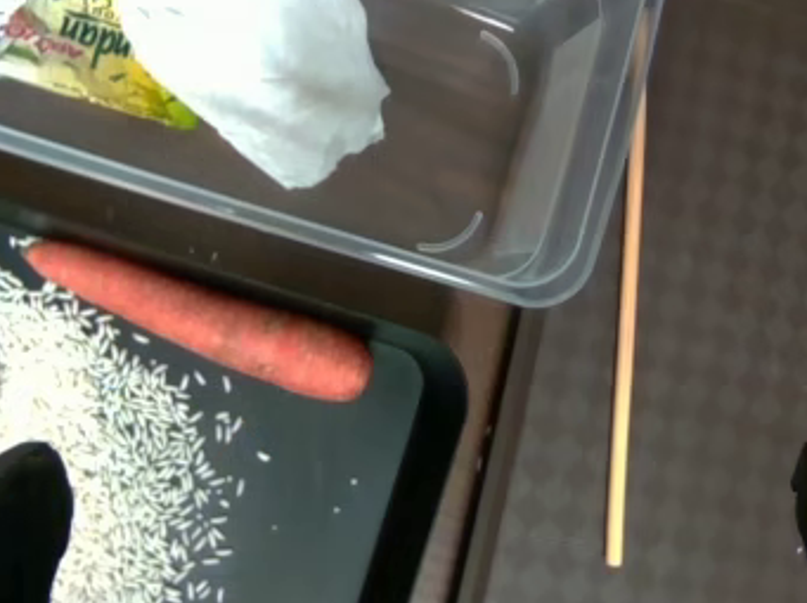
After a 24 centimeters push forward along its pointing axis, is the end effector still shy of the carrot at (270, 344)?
No
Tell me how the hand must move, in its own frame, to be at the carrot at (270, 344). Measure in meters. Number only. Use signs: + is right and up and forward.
(-0.061, -0.098, 0.161)
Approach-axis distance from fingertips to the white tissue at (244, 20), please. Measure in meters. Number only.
0.221
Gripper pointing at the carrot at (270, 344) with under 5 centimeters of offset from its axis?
No
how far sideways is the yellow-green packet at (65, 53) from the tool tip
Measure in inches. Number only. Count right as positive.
-5.5
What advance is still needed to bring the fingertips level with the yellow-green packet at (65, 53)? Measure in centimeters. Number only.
21.3
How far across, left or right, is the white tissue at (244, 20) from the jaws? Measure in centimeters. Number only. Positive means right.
-7.2
